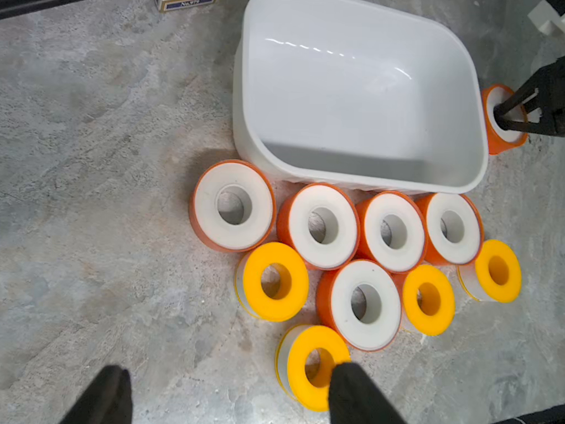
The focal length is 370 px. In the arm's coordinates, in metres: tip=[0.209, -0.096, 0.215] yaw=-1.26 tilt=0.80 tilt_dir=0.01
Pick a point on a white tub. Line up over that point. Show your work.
White tub: at (357, 96)
Spot straight below the gripper: (152, 313)
Gap right in the image: about 0.203 m
Gap up in the image: about 0.201 m
Image right, in the arm's axes = (cos(yaw), sin(yaw)) = (cos(-1.26), sin(-1.26)) = (0.306, -0.952)
Image up, in the arm's axes = (-sin(yaw), cos(yaw)) = (0.952, 0.306)
Move = gap right * image right + gap up * image up = 0.203 * (0.306, -0.952) + 0.201 * (0.952, 0.306) = (0.253, -0.132) m
Target = tip + move = (0.209, -0.096) + (0.253, -0.132) = (0.462, -0.228) m
Distance to move = sqrt(0.253^2 + (-0.132)^2) = 0.285 m
Lined up to begin with (within 0.02 m)? 0.285 >= 0.02, so no
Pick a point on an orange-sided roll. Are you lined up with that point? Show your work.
Orange-sided roll: at (450, 213)
Spot straight below the gripper: (152, 313)
Gap right in the image: about 0.289 m
Gap up in the image: about 0.083 m
Image right, in the arm's axes = (cos(yaw), sin(yaw)) = (cos(-1.26), sin(-1.26)) = (0.306, -0.952)
Image up, in the arm's axes = (-sin(yaw), cos(yaw)) = (0.952, 0.306)
Move = gap right * image right + gap up * image up = 0.289 * (0.306, -0.952) + 0.083 * (0.952, 0.306) = (0.167, -0.250) m
Target = tip + move = (0.209, -0.096) + (0.167, -0.250) = (0.376, -0.346) m
Distance to move = sqrt(0.167^2 + (-0.250)^2) = 0.301 m
Lined up (within 0.02 m)? 0.301 >= 0.02, so no
